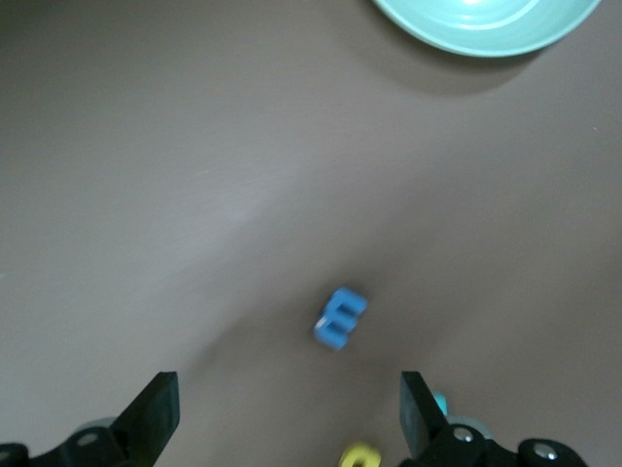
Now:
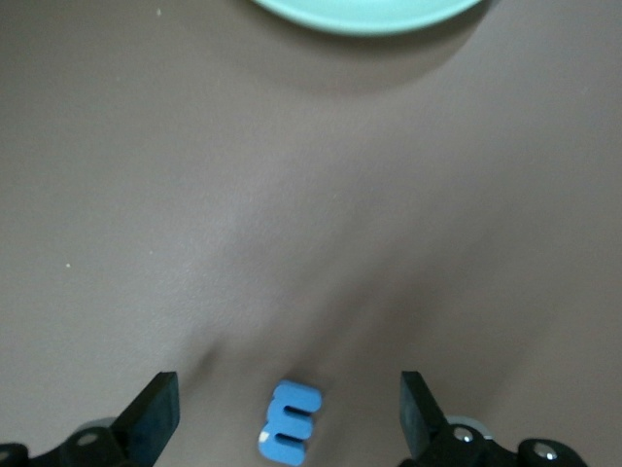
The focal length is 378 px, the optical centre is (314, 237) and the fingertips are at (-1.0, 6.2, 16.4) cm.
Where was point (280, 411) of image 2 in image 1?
[334, 308]
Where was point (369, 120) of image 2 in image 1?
[440, 115]
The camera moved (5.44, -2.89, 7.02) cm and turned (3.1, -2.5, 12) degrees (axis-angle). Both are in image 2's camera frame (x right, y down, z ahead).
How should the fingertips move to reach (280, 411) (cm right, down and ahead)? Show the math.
In image 1: (334, 308)
Lens distortion: small
With the camera's turn undone = (334, 308) rotated by (-3.1, 2.5, -12) degrees = (368, 322)
Shift in y = 322 − 411 = -89 px
Pixels from centre = 322 − 237 = 85 px
Depth = (focal length × move down − pixels from centre × move ahead) ÷ shift = (378 × (-2.89) − 85 × 7.02) ÷ (-89) = (-1092.42 − 596.7) ÷ (-89) = -1689.12 ÷ (-89) = 19.0 cm
Right of the camera = (x − centre x) × depth ÷ focal length = (280 − 314) × 19.0 ÷ 378 = -1.7 cm
Down from the camera = (y − centre y) × depth ÷ focal length = (411 − 237) × 19.0 ÷ 378 = 8.7 cm
From the fingertips = (right, down, depth) − fingertips = (-1.7, 8.7, 19.0) − (-1.0, 6.2, 16.4) = (-0.7, 2.5, 2.6) cm
If I closed now, would that point be between the fingertips? no
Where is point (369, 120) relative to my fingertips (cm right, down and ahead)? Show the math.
In image 1: (440, 115)
Lens distortion: small
With the camera's turn undone = (440, 115) rotated by (-3.1, 2.5, -12) degrees = (430, 111)
Shift in x = 430 − 369 = 61 px
Pixels from centre = 430 − 314 = 116 px
Depth = (focal length × move right − pixels from centre × move ahead) ÷ shift = (378 × 5.44 − 116 × 7.02) ÷ 61 = (2056.32 − 814.32) ÷ 61 = 1242 ÷ 61 = 20.4 cm
Right of the camera = (x − centre x) × depth ÷ focal length = (369 − 314) × 20.4 ÷ 378 = 3.0 cm
Down from the camera = (y − centre y) × depth ÷ focal length = (120 − 237) × 20.4 ÷ 378 = -6.3 cm
From the fingertips = (right, down, depth) − fingertips = (3.0, -6.3, 20.4) − (-1.0, 6.2, 16.4) = (4.0, -12.5, 4.0) cm
If I closed now, would that point be between the fingertips? no
